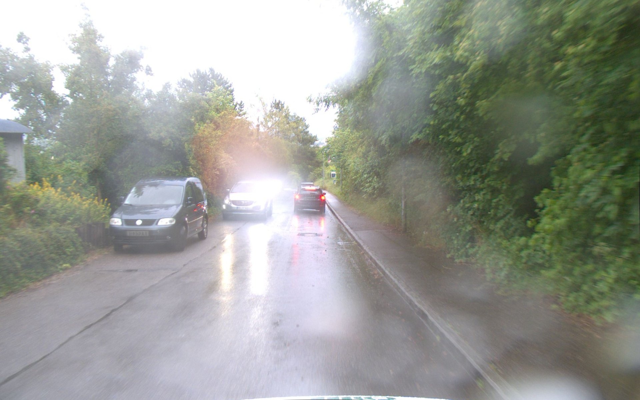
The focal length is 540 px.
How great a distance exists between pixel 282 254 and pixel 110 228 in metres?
4.93

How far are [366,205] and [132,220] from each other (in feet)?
49.5

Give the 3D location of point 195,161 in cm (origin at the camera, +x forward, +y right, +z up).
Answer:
(1998, -480, 126)

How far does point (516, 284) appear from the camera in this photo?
762 centimetres

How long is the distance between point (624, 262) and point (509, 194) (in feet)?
13.0

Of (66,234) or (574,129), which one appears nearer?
(574,129)

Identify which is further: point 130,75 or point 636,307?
point 130,75

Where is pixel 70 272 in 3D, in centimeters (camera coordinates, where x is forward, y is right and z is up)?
(980, -464, -132)

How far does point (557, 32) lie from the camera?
5.05 m

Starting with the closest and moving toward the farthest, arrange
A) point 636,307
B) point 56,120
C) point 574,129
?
point 636,307 → point 574,129 → point 56,120

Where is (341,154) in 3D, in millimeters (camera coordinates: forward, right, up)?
(33781, 1028, 2526)

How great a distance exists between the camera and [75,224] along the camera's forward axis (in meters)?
12.0

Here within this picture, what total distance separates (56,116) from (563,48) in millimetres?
16915

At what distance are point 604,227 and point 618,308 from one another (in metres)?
0.80

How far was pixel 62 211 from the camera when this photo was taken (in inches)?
478

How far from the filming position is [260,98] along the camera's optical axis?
5838cm

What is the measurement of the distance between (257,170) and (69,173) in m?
24.1

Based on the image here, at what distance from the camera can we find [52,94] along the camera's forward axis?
18156mm

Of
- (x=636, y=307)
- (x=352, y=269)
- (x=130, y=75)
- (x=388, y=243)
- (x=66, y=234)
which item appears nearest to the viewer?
(x=636, y=307)

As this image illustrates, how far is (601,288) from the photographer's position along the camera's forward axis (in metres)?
6.00

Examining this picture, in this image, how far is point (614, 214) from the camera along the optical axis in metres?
5.81

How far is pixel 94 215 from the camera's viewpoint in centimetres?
1357

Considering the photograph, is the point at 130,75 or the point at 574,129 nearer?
the point at 574,129
